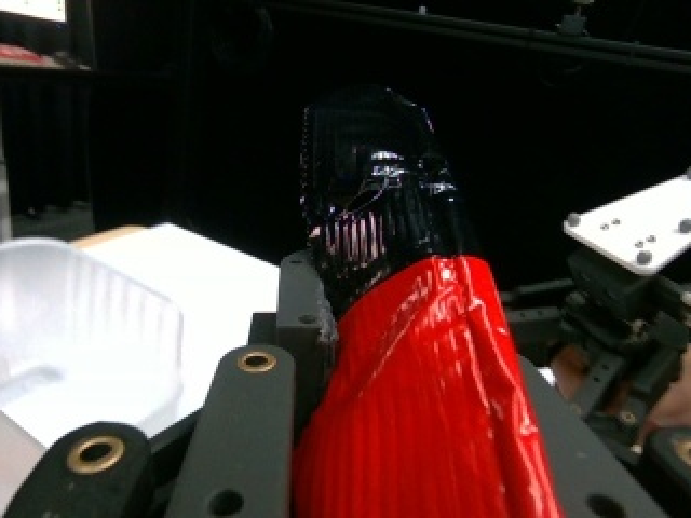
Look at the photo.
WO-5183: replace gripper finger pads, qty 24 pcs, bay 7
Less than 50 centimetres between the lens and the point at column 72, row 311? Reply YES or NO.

YES.

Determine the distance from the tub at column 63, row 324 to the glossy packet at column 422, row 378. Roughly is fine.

It's about 30 centimetres.

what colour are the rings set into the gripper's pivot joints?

The rings are a brassy gold colour.

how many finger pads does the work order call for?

24 pcs

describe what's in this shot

A dark robotic gripper holds a shiny red and black packet, with a translucent plastic container on a white surface to the left and more robot hardware on the right.

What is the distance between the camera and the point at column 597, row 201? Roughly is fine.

I'd estimate 110 centimetres.

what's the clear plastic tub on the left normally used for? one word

Storage

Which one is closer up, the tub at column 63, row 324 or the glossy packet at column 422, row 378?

The glossy packet, by the look of it.

